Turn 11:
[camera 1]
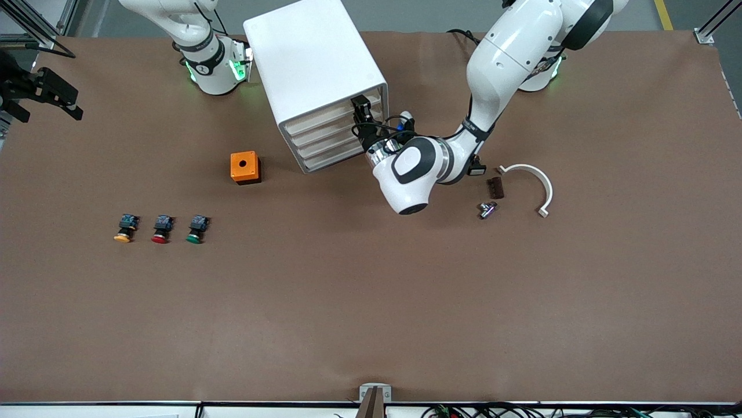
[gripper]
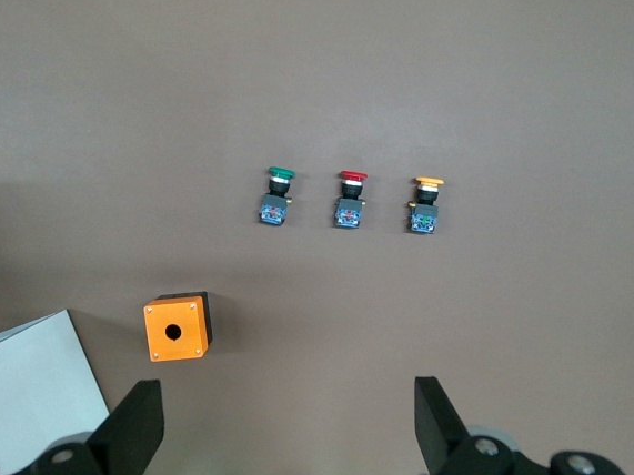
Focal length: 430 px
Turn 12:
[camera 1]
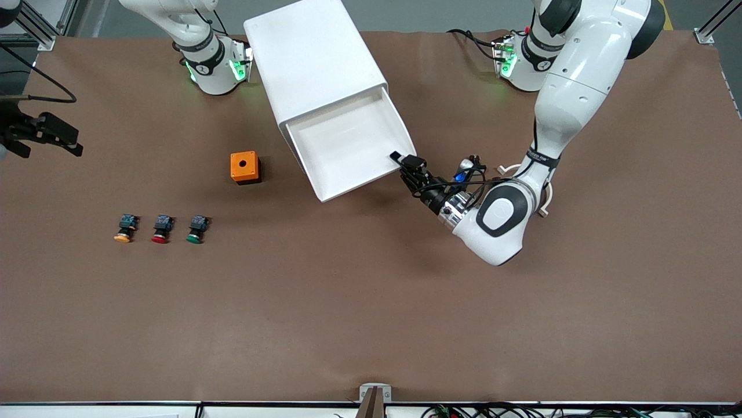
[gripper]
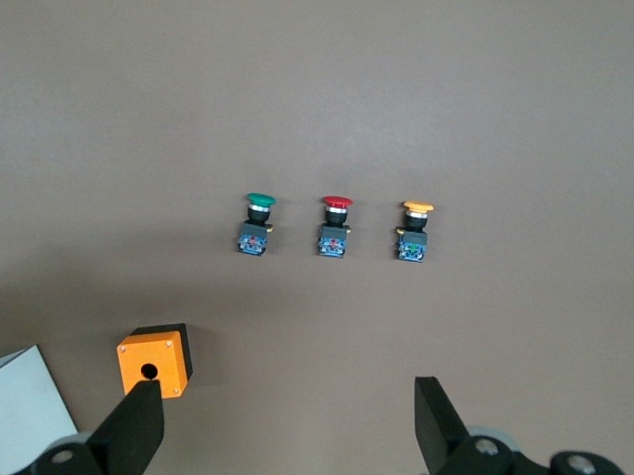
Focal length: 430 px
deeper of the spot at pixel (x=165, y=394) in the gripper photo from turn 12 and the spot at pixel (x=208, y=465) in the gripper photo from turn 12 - The spot at pixel (x=208, y=465) in the gripper photo from turn 12
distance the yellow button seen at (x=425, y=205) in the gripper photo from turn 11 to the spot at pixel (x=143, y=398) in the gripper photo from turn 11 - 52.2 cm
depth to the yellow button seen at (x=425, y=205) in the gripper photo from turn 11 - 60.5 cm
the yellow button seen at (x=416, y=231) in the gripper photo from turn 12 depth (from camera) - 58.0 cm
